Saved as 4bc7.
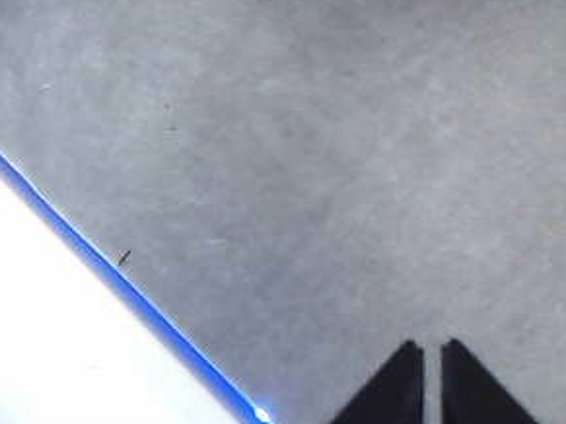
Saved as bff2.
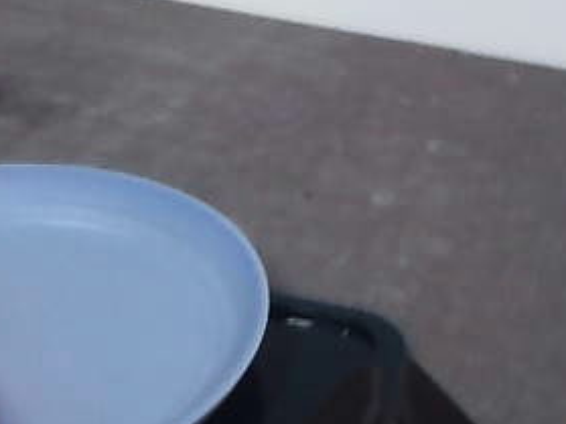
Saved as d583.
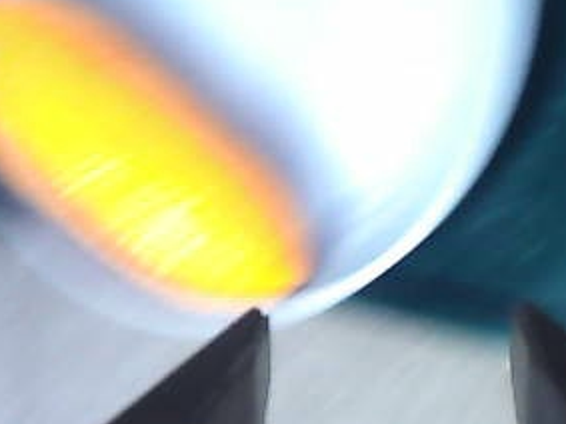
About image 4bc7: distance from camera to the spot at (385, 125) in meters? 0.375
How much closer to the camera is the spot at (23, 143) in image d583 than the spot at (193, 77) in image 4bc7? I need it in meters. 0.159
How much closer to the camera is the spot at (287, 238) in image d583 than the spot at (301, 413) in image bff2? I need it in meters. 0.092
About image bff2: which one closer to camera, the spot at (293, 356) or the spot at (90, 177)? spot at (293, 356)
